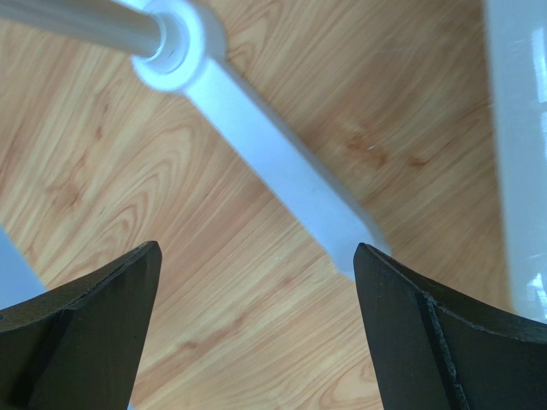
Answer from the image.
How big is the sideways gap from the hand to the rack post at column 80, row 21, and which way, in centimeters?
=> left 8.0
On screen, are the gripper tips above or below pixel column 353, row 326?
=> above
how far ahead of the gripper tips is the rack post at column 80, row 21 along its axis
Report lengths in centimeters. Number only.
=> 8.7
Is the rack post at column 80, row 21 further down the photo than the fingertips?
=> no
